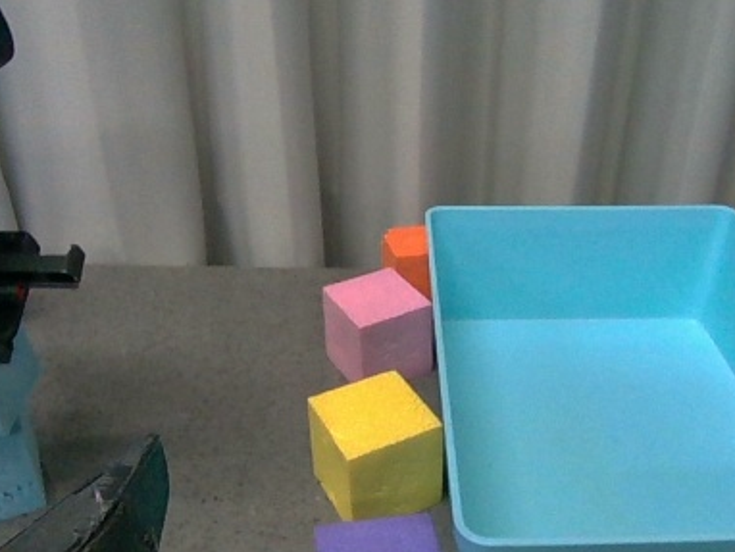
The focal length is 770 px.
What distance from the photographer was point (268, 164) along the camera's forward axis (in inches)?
27.04

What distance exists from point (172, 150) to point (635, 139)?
1.384 ft

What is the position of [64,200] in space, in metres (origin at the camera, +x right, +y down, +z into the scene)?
(-0.280, -0.069, 0.721)

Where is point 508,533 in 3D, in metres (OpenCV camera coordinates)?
(0.082, 0.149, 0.438)

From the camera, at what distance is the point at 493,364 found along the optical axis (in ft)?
1.916

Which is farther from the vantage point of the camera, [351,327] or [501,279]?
[501,279]

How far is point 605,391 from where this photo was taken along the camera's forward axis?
550 millimetres

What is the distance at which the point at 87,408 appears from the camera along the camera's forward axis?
1.808ft

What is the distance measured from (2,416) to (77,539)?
0.385 m

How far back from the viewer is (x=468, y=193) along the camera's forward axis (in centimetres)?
73.6

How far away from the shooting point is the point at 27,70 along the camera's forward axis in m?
0.661

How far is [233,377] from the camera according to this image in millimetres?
579

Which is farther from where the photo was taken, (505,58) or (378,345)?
(505,58)

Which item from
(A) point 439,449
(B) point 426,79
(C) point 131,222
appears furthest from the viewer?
(C) point 131,222

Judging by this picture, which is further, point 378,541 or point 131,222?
point 131,222

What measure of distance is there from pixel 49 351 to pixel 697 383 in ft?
1.642

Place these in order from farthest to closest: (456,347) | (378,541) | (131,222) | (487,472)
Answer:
1. (131,222)
2. (456,347)
3. (487,472)
4. (378,541)

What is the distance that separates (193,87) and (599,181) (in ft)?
1.238

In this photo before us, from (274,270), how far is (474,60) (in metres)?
0.264

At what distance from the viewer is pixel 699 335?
61.1 cm

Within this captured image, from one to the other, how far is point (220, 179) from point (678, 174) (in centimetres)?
42.2

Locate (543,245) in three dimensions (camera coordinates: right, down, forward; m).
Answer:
(0.140, -0.024, 0.605)

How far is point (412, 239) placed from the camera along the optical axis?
24.95 inches
